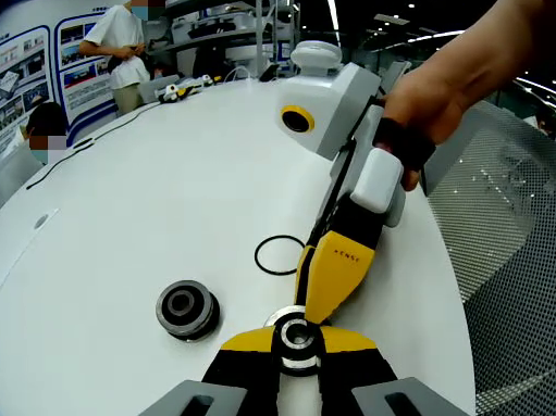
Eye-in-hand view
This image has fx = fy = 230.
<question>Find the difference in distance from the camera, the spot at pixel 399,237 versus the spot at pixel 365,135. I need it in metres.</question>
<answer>0.068</answer>
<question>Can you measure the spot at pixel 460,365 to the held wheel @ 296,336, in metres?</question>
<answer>0.122</answer>
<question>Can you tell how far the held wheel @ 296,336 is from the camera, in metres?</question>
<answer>0.120</answer>
